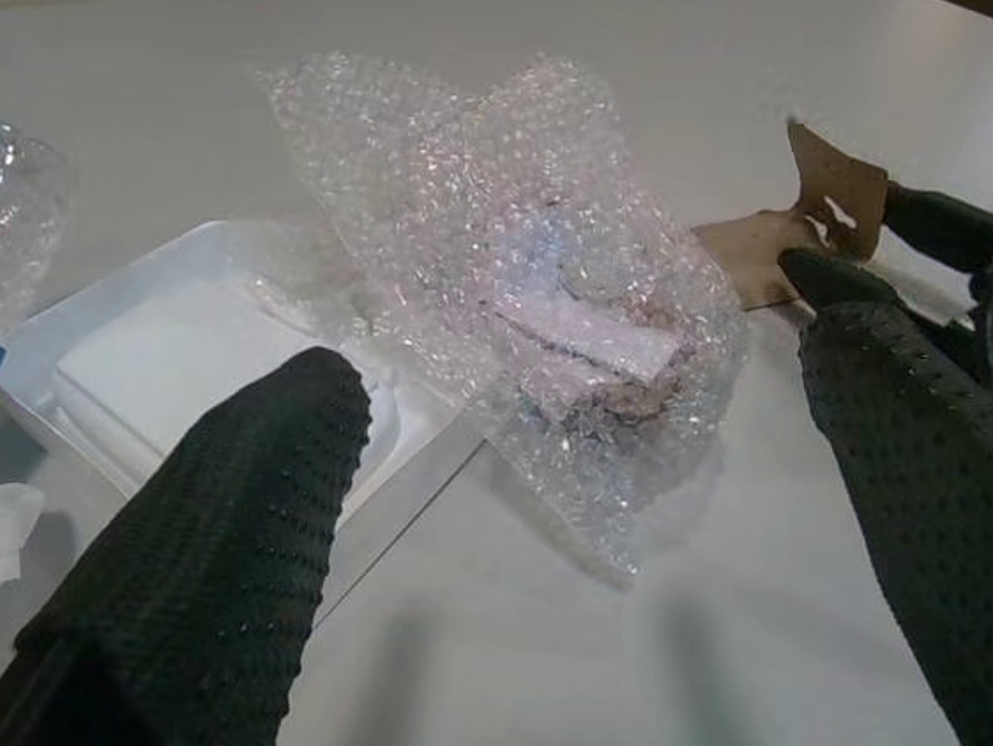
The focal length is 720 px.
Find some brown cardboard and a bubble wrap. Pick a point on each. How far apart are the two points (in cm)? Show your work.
Brown cardboard: at (746, 243), depth ≈ 34.1 cm
Bubble wrap: at (539, 285), depth ≈ 25.9 cm
Gap across the image ≈ 10.2 cm
Depth gap = 34.1 - 25.9 = 8.2 cm
Straight-line distance = √(gap across the image² + depth gap²) = √(10.2² + 8.2²) = 13.1 cm
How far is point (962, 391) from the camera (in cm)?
7.4
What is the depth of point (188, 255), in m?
0.272
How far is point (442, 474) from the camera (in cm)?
22.9
